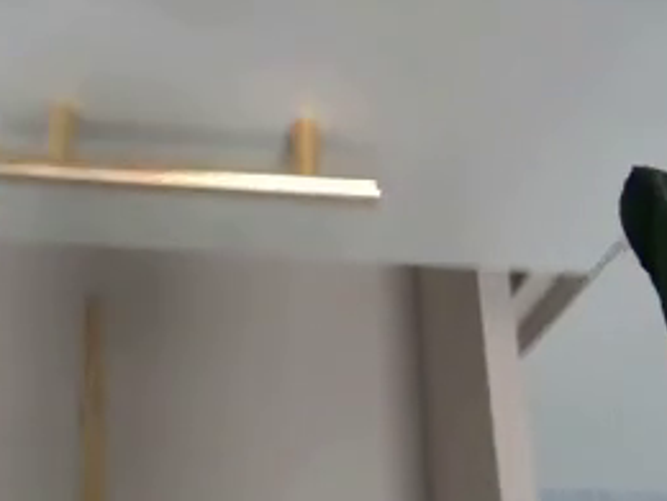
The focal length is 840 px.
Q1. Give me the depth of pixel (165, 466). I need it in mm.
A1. I'd estimate 552 mm.

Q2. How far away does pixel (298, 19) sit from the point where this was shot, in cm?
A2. It's roughly 29.6 cm from the lens.

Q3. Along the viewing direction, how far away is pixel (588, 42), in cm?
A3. Somewhere near 32.1 cm.

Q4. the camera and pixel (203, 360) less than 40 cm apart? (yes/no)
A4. No

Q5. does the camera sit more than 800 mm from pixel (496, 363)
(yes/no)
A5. No

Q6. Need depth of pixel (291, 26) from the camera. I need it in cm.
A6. Approximately 30.0 cm.

